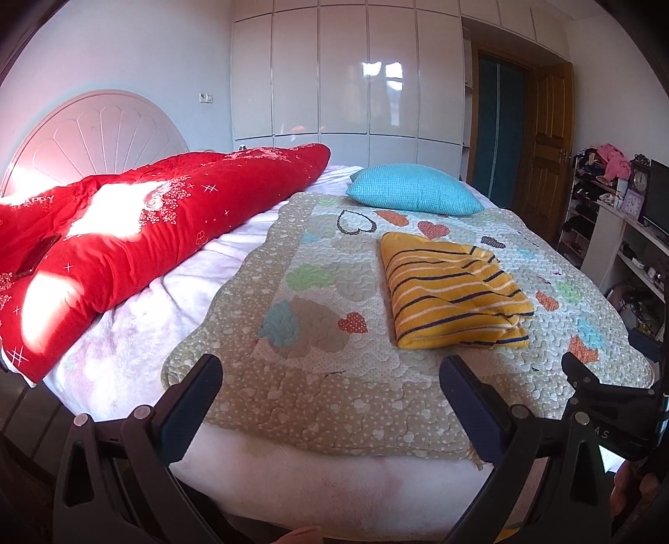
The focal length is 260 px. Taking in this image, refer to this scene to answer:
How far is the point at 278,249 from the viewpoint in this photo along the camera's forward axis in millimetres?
552

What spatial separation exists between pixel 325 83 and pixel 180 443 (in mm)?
2410

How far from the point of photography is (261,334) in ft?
1.104

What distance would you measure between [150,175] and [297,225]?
719 millimetres

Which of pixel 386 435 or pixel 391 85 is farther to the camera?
pixel 391 85

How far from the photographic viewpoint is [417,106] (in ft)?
5.712

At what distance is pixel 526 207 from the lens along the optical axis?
7.907 feet

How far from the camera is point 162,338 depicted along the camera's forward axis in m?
0.321

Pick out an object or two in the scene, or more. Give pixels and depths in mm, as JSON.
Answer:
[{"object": "long red duvet", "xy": [146, 234], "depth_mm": 401}]

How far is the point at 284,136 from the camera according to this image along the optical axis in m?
2.059

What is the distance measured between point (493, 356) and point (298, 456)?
271mm

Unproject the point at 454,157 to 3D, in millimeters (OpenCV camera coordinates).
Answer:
(1115, -1108, 1942)

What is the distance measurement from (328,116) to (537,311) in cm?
217.3

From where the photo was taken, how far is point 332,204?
79.7 centimetres

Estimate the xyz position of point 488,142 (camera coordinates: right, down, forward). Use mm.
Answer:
(1991, -1748, 2473)

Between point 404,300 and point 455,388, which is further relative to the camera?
point 404,300

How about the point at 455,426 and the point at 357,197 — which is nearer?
the point at 455,426

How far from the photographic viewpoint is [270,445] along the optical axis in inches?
8.07
